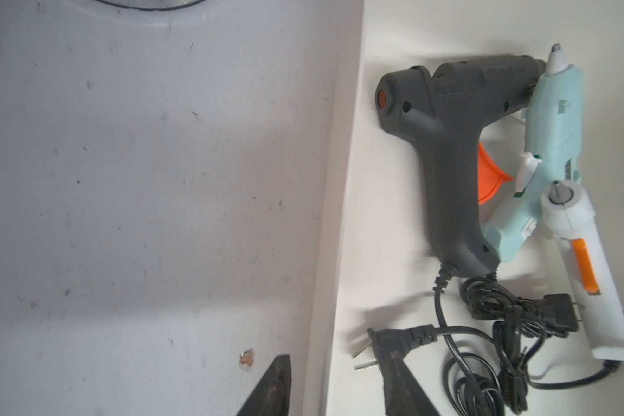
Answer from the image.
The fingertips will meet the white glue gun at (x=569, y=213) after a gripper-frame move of 153 mm right, 27 mm up and 64 mm forward.
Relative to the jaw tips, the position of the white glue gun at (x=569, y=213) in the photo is higher.
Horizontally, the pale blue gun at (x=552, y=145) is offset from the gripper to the right.
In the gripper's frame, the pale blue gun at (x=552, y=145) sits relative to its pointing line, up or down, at 58 mm up.
